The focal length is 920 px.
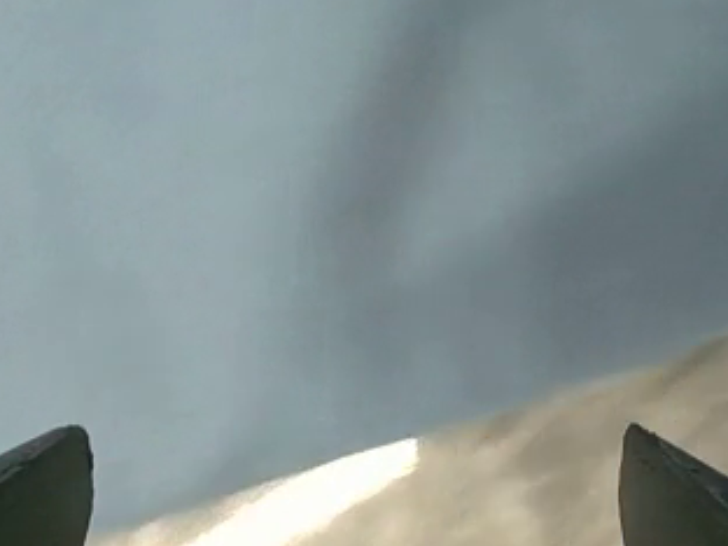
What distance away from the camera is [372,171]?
0.233 m

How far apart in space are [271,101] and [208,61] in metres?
0.021

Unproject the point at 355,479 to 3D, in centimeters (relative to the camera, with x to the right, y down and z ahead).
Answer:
(-0.2, 5.3, 23.5)

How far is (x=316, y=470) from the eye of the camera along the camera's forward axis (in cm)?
23.8

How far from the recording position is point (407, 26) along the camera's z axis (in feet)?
0.758

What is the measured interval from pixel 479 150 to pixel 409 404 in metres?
0.065

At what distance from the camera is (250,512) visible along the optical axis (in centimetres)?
24.4

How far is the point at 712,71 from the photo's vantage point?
20.8 centimetres

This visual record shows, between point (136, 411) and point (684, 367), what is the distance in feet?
0.478

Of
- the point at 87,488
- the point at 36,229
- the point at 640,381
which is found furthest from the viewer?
the point at 36,229

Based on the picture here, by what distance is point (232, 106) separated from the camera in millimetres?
246

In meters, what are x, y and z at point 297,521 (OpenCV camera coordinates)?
(-0.018, 0.066, 0.240)

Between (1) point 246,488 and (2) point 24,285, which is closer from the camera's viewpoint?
(1) point 246,488

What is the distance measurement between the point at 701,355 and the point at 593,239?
0.120ft

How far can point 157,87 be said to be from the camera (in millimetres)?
253

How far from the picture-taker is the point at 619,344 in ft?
0.703

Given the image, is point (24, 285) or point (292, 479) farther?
point (24, 285)

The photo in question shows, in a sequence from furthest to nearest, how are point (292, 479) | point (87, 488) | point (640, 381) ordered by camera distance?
1. point (292, 479)
2. point (640, 381)
3. point (87, 488)

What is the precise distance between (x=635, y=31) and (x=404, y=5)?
5.6 centimetres

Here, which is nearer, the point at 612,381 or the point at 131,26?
the point at 612,381

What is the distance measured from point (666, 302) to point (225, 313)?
113 millimetres

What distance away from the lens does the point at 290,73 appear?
24.1cm

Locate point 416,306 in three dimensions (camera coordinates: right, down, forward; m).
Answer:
(0.013, 0.009, 0.230)
